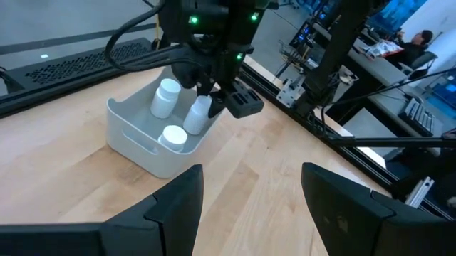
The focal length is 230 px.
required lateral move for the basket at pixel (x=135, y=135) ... Left
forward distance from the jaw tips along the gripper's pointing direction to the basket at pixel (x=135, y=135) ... 195mm
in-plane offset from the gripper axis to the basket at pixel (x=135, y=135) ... 139mm to the left, then 58mm down
